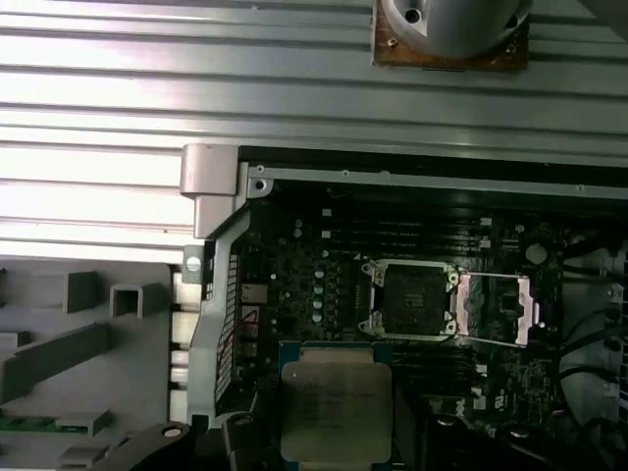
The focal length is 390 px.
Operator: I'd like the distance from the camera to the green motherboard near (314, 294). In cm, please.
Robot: About 37 centimetres from the camera.
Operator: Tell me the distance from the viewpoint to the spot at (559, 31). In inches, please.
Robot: The camera is 16 inches from the spot at (559, 31).
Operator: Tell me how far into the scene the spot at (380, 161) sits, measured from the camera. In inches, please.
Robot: That's 9 inches.
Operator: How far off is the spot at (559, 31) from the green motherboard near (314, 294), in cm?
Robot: I get 37 centimetres.
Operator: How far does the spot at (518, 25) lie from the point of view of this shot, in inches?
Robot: I'd estimate 15 inches.
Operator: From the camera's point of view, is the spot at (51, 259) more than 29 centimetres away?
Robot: Yes
